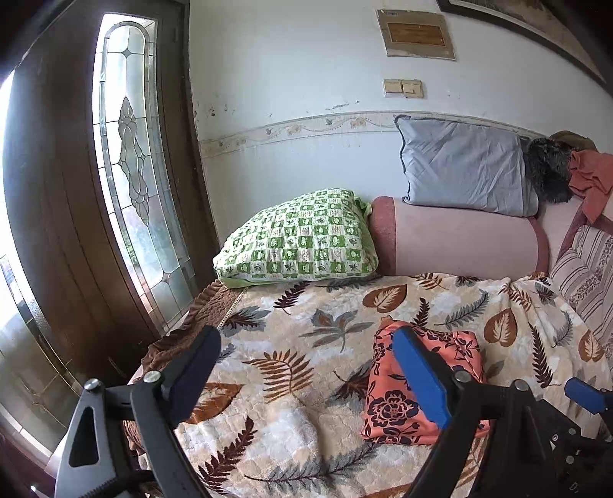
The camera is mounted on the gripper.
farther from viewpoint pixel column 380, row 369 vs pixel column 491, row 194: pixel column 491, row 194
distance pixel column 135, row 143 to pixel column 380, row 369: 1127mm
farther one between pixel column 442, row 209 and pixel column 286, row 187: pixel column 286, row 187
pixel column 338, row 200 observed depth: 793mm
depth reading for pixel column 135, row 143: 685mm
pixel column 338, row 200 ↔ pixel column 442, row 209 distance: 399mm
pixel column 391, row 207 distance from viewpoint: 832mm
